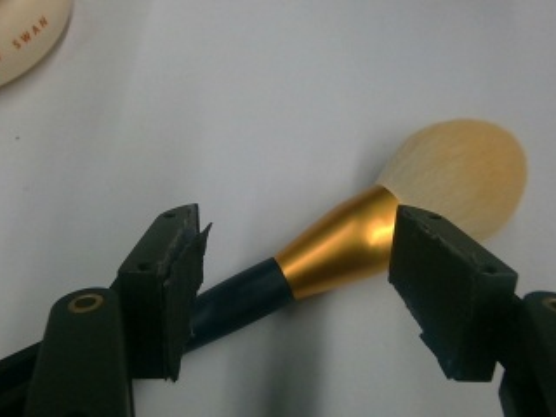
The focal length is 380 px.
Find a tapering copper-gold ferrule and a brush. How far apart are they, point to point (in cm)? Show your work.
Tapering copper-gold ferrule: at (339, 252), depth ≈ 12.7 cm
Brush: at (454, 172), depth ≈ 12.1 cm
Offset across the image ≈ 4.4 cm
Depth offset = 12.7 − 12.1 = 0.6 cm
Straight-line distance = √(offset across the image² + depth offset²) = √(4.4² + 0.6²) = 4.4 cm
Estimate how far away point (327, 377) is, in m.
0.134
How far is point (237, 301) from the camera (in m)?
0.127
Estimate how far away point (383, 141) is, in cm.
16.4
